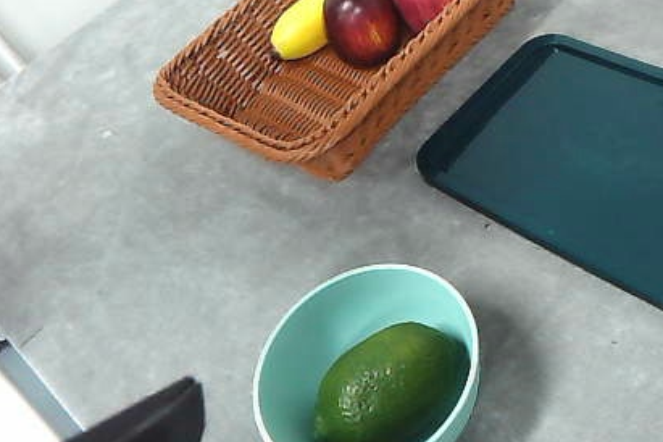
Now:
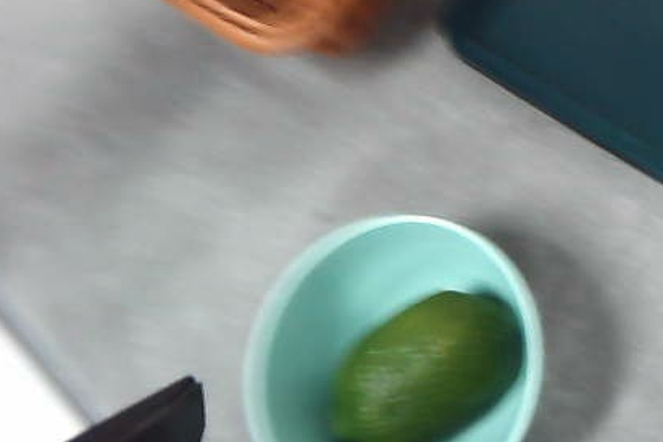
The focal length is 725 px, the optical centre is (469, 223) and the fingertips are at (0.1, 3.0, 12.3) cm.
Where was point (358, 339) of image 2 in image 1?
[341, 355]
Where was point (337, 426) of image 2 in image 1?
[317, 421]
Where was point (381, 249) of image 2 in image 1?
[365, 292]
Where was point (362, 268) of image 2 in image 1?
[349, 308]
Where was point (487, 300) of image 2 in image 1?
[443, 329]
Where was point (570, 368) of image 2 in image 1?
[504, 395]
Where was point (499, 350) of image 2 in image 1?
[449, 362]
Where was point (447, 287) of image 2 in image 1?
[412, 320]
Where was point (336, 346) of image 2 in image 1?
[320, 370]
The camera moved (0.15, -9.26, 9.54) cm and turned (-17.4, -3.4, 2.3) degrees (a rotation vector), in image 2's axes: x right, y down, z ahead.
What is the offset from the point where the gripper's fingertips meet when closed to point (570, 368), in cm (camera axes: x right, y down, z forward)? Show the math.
Same point in image 1: (504, 395)
Lens distortion: small
Without the rotation = (504, 395) rotated by (17.4, 3.4, -2.3) degrees = (549, 170)
Parallax in y = 170 − 368 = -198 px
Pixels from centre = 170 − 223 = -53 px
Depth = (focal length × move down − pixels from centre × move ahead) ÷ parallax = (725 × (-9.26) − (-53) × 9.54) ÷ (-198) = (-6713.5 − (-505.62)) ÷ (-198) = -6207.88 ÷ (-198) = 31.4 cm
Right of the camera = (x − centre x) × depth ÷ focal length = (570 − 469) × 31.4 ÷ 725 = 4.4 cm
Down from the camera = (y − centre y) × depth ÷ focal length = (368 − 223) × 31.4 ÷ 725 = 6.3 cm
Offset = (right, down, depth) − fingertips = (4.4, 6.3, 31.4) − (0.1, 3.0, 12.3) = (4.3, 3.3, 19.1) cm
Between the fingers? no
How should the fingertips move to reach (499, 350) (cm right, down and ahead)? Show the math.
Same point in image 1: (449, 362)
Lens distortion: small
Without the rotation = (449, 362) rotated by (17.4, 3.4, -2.3) degrees = (493, 140)
Parallax in y = 140 − 350 = -210 px
Pixels from centre = 140 − 223 = -83 px
Depth = (focal length × move down − pixels from centre × move ahead) ÷ parallax = (725 × (-9.26) − (-83) × 9.54) ÷ (-210) = (-6713.5 − (-791.82)) ÷ (-210) = -5921.68 ÷ (-210) = 28.2 cm
Right of the camera = (x − centre x) × depth ÷ focal length = (499 − 469) × 28.2 ÷ 725 = 1.2 cm
Down from the camera = (y − centre y) × depth ÷ focal length = (350 − 223) × 28.2 ÷ 725 = 4.9 cm
Offset = (right, down, depth) − fingertips = (1.2, 4.9, 28.2) − (0.1, 3.0, 12.3) = (1.1, 1.9, 15.9) cm
Between the fingers? no
